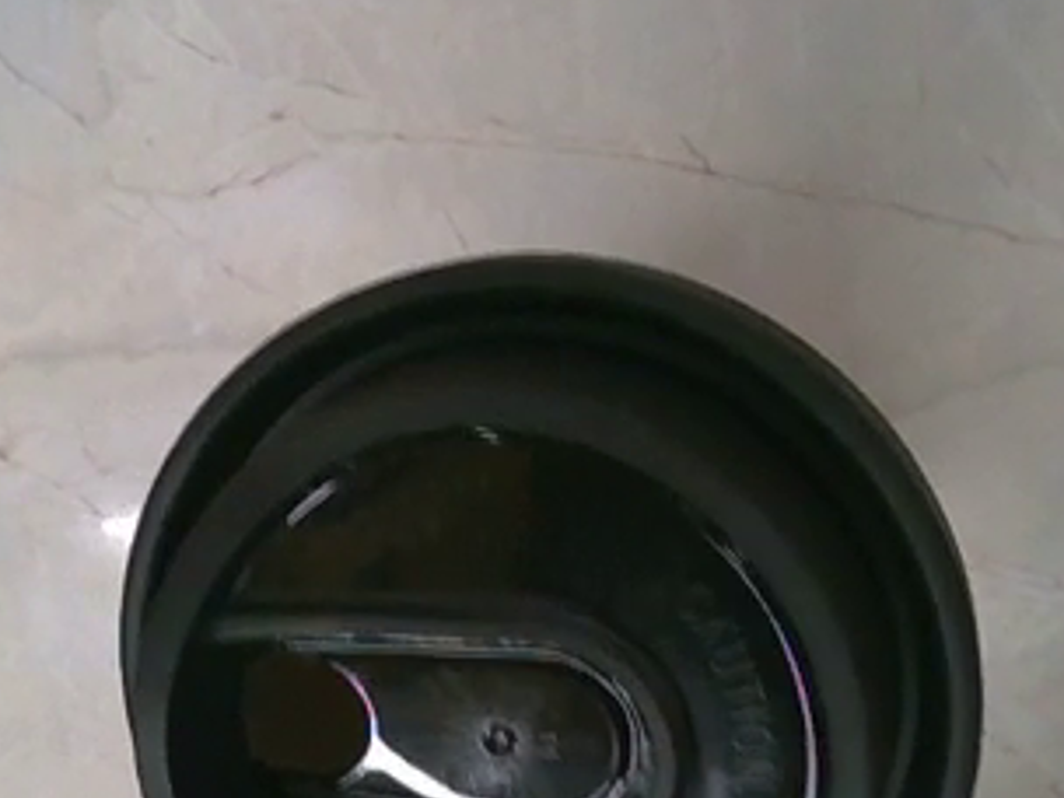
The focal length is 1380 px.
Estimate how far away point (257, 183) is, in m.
0.246
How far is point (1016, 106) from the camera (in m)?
0.211
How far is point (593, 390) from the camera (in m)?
0.122
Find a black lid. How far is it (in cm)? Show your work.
Location: (554, 649)
Opposite edges: (127, 670), (974, 670)
Apparent size = 974 - 127 = 847 px
Real size: about 8.0 cm
Depth = focal length * real size / apparent size = 1380 * 8.0 / 847 = 13.0 cm
